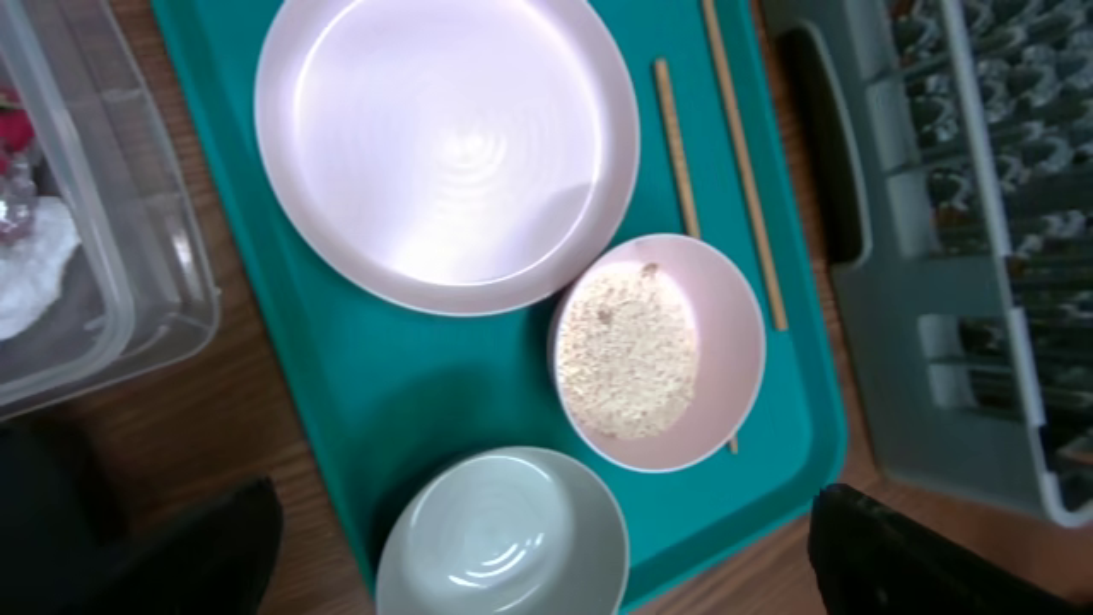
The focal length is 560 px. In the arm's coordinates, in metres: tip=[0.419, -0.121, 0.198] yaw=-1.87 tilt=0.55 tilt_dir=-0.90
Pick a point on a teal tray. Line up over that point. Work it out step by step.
Teal tray: pixel (415, 395)
Spot straight below the gripper: (415, 370)
Gap right in the picture ≈ 0.001 m
Gap up in the picture ≈ -0.012 m
Picture right, in the arm's axes = (cos(yaw), sin(yaw)) = (cos(-1.87), sin(-1.87)) = (-0.295, -0.956)
Picture up, in the arm's axes = (-sin(yaw), cos(yaw)) = (0.956, -0.295)
Move = gap right × picture right + gap up × picture up = 0.001 × (-0.295, -0.956) + (-0.012) × (0.956, -0.295) = (-0.012, 0.003) m
Goal = tip + move = (0.419, -0.121) + (-0.012, 0.003) = (0.407, -0.118) m
Distance to move = √((-0.012)² + 0.003²) = 0.012 m
Lined up before moving (within 0.02 m)? 0.012 < 0.02, so yes
